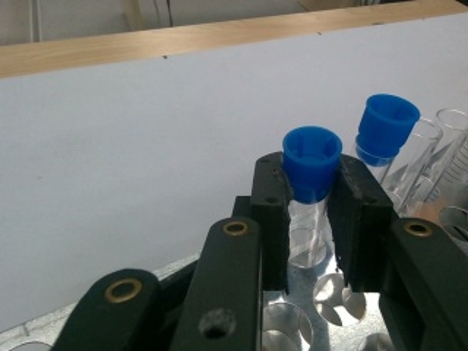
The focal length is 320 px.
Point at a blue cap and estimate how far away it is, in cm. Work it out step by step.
Location: (389, 119)
Opposite edges: (375, 164), (397, 96)
Apparent span = sqrt((397 - 375)^2 + (164 - 96)^2) = 71 px
True span ≈ 1.9 cm
Distance = focal length * true span / apparent span = 320 * 1.9 / 71 = 8.6 cm
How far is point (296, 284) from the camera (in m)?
0.097
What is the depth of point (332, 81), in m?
0.343
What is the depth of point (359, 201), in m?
0.080
